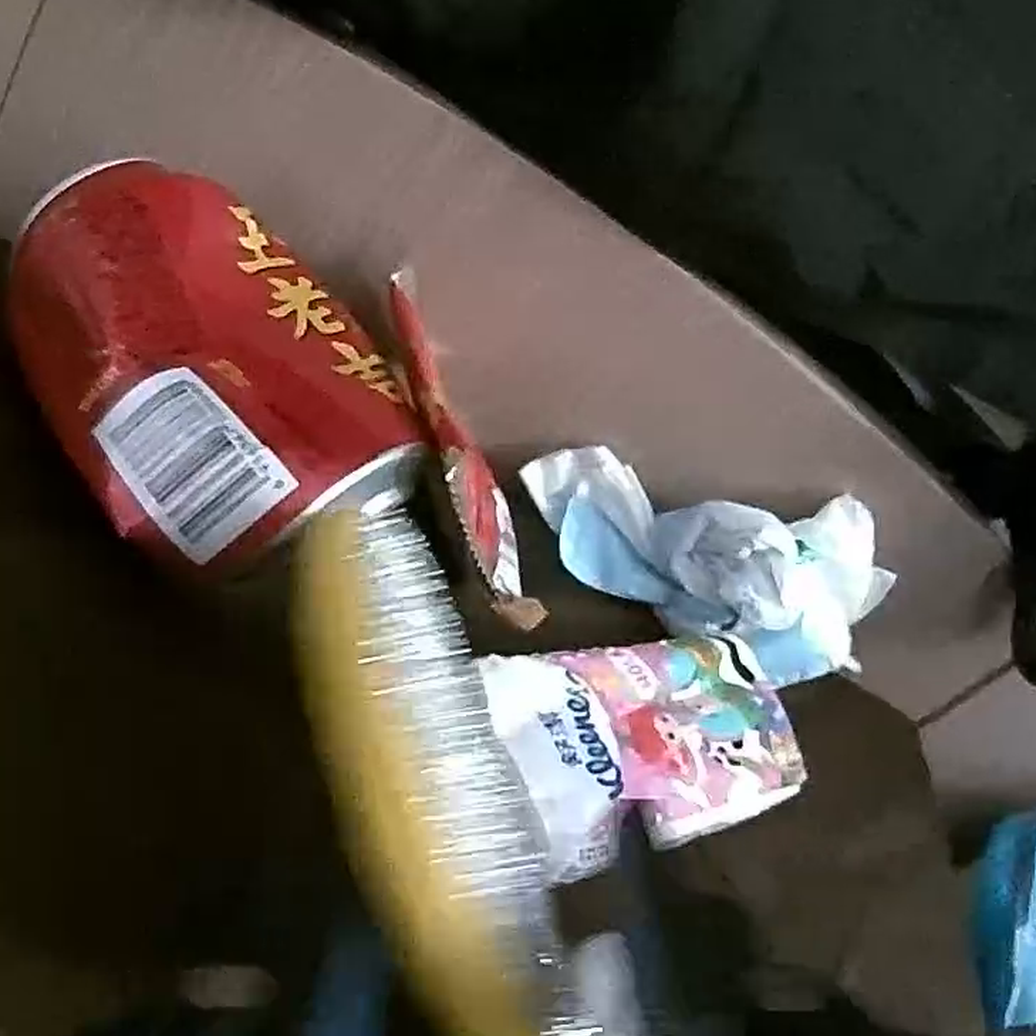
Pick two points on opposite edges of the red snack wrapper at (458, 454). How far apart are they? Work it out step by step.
Real span: about 9.6 cm
Edges: (390, 285), (528, 628)
Span in the image = sqrt((528 - 390)^2 + (628 - 285)^2) = 370 px
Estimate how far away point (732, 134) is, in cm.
18.7
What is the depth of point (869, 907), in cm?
27.4
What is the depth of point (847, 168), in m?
0.192
